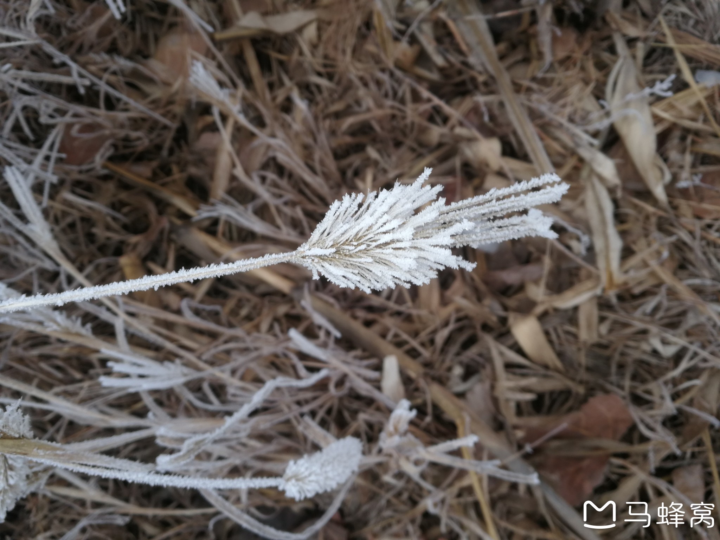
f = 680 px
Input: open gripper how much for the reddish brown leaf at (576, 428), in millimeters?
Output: Roughly 34 mm.
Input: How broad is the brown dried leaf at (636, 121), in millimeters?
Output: Somewhere near 12 mm.
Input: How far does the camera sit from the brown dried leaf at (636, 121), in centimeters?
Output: 21.7 cm or so.
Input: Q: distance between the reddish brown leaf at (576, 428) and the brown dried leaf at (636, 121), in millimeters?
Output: About 99 mm.
